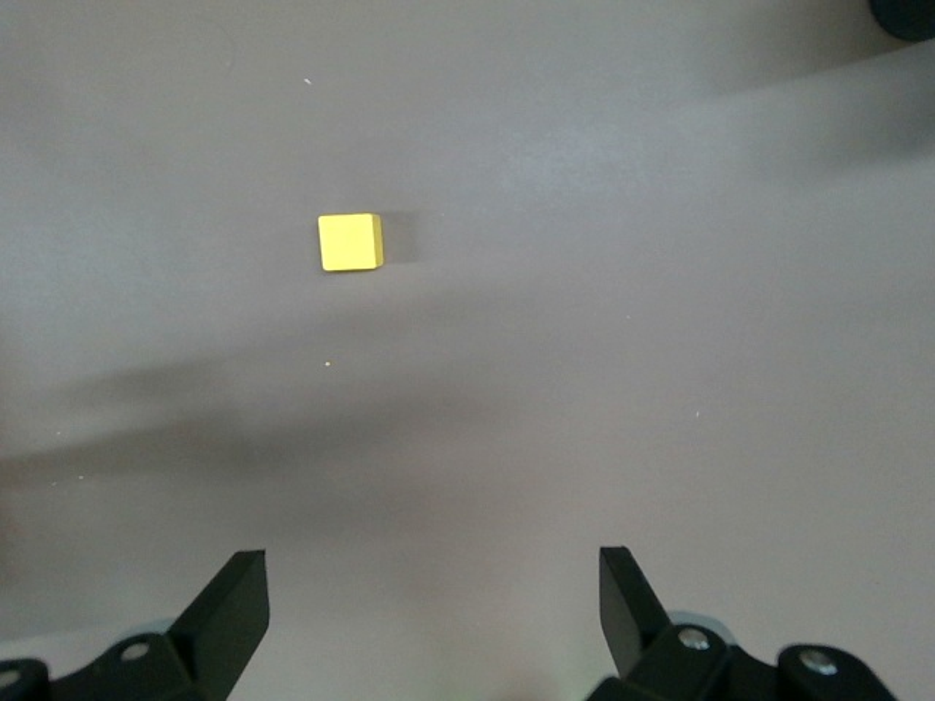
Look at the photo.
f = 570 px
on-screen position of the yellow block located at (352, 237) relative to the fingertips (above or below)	above
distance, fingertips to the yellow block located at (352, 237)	15.5 inches
